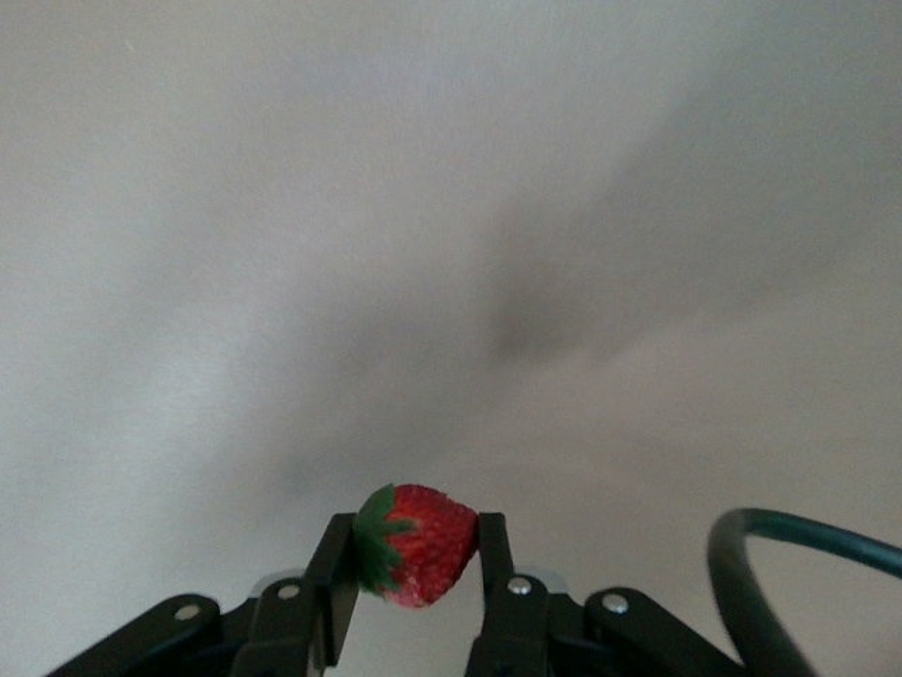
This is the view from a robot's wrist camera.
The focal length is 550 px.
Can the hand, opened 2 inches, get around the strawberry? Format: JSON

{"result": true}

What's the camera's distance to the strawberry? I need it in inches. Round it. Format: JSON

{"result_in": 5}

